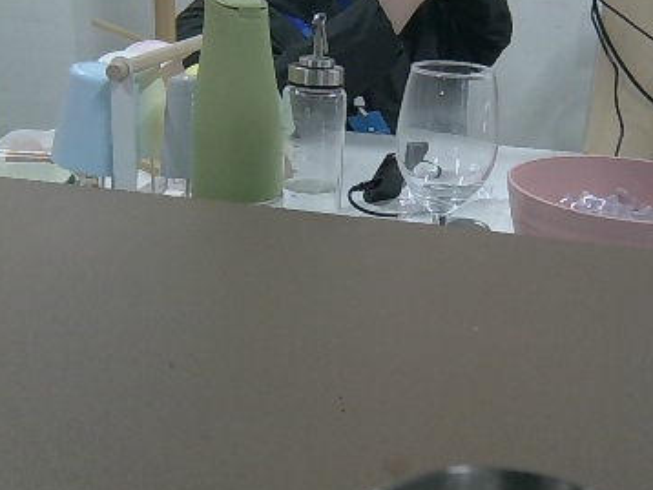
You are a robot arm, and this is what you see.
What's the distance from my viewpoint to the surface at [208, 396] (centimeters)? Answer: 36 cm or so.
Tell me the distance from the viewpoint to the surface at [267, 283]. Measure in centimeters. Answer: Estimated at 47 cm.
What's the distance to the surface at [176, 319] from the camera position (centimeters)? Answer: The depth is 42 cm.
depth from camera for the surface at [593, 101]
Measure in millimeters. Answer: 1101 mm.
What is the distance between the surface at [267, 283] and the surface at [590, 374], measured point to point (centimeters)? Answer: Close to 18 cm.
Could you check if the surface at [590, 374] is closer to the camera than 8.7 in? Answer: Nope
